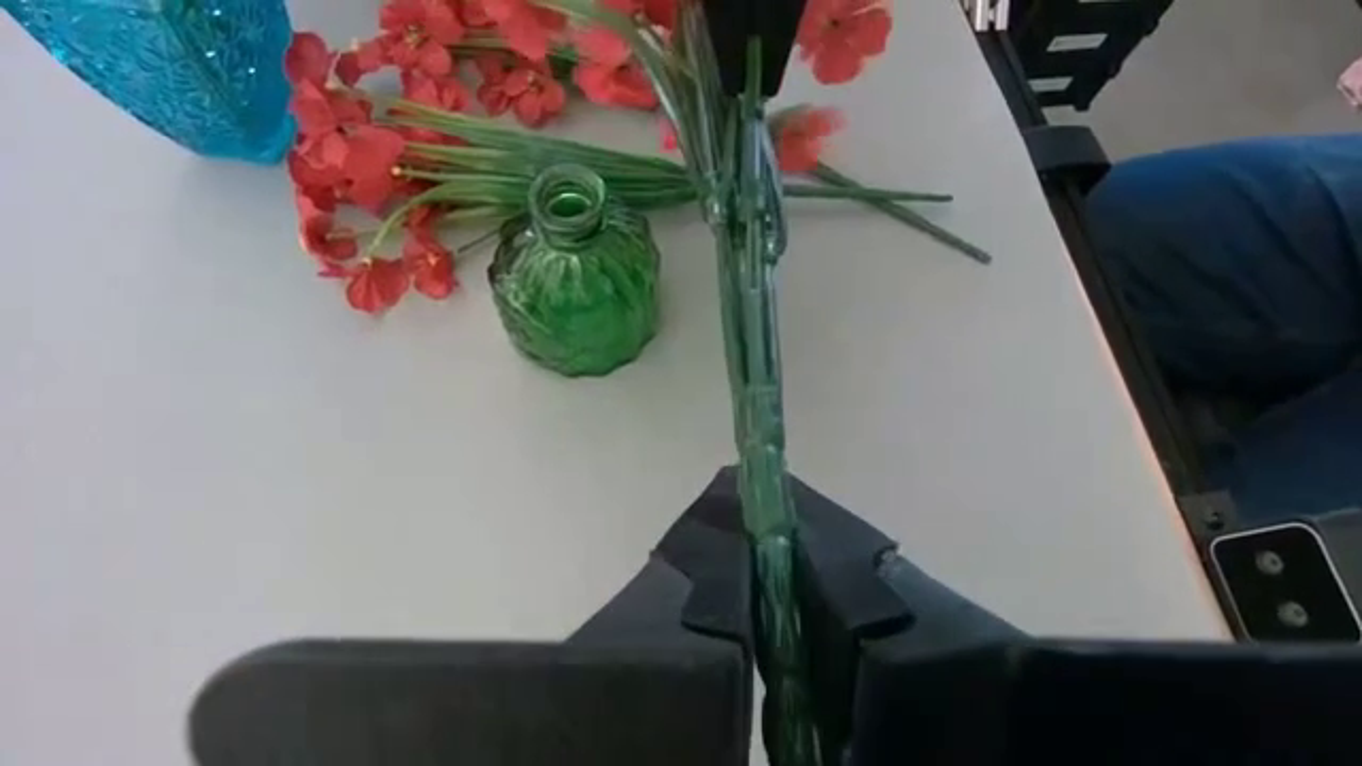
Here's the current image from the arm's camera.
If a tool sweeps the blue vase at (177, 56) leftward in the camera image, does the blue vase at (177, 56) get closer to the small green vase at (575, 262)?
No
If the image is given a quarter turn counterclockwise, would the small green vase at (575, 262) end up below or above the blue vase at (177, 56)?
Above
